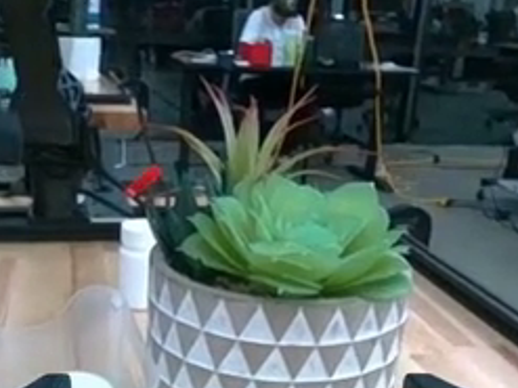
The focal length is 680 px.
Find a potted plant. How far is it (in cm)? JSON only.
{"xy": [279, 265], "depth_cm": 28.6}
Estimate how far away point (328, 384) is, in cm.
30.6
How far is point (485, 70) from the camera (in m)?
4.212
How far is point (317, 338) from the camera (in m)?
0.295
